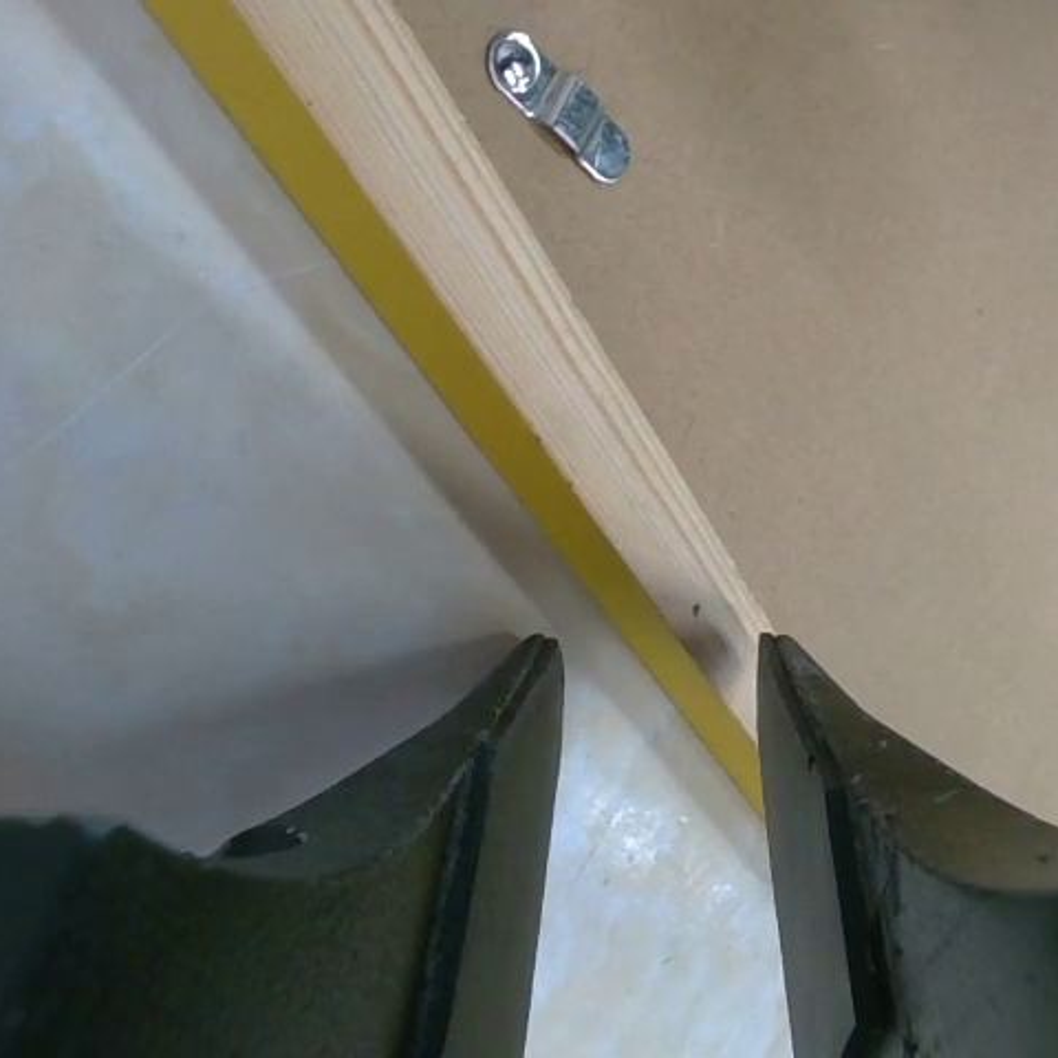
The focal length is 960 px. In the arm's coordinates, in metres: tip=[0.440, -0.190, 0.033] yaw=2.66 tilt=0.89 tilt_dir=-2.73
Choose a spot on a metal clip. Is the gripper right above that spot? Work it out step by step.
Metal clip: at (545, 89)
Spot straight below the gripper: (635, 643)
Gap right in the image: about -0.017 m
Gap up in the image: about 0.080 m
Image right, in the arm's axes = (cos(yaw), sin(yaw)) = (cos(2.66), sin(2.66)) = (-0.886, 0.463)
Image up, in the arm's axes = (-sin(yaw), cos(yaw)) = (-0.463, -0.886)
Move = gap right * image right + gap up * image up = -0.017 * (-0.886, 0.463) + 0.080 * (-0.463, -0.886) = (-0.022, -0.079) m
Goal = tip + move = (0.440, -0.190) + (-0.022, -0.079) = (0.418, -0.269) m
Length of the move = sqrt((-0.022)^2 + (-0.079)^2) = 0.082 m
Lined up (within 0.02 m)? 0.082 >= 0.02, so no
